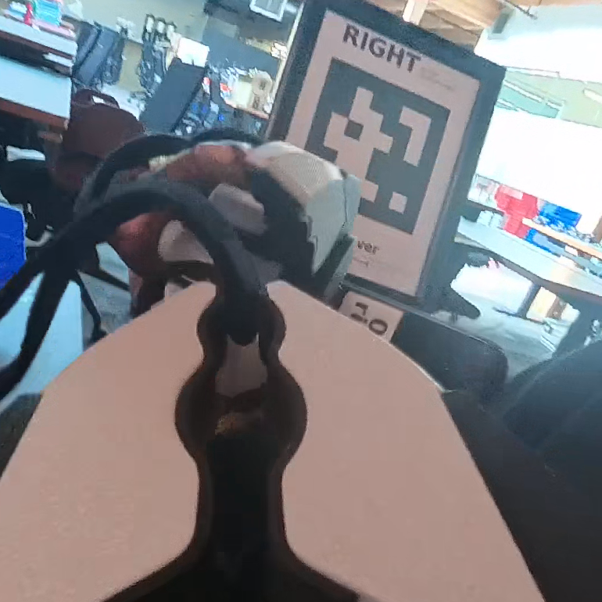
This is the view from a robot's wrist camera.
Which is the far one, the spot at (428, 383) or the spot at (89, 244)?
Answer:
Of the spot at (428, 383) and the spot at (89, 244), the one with the larger depth is the spot at (89, 244).
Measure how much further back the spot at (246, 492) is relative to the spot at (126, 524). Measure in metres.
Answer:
The extra depth of the spot at (246, 492) over the spot at (126, 524) is 0.180 m.
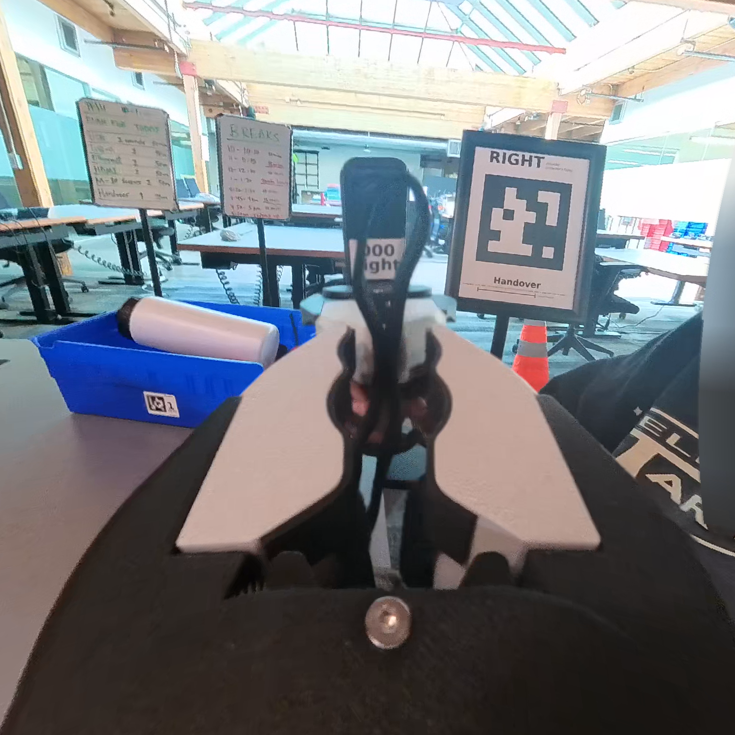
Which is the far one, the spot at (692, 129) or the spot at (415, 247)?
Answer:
Of the spot at (692, 129) and the spot at (415, 247), the one with the larger depth is the spot at (692, 129).
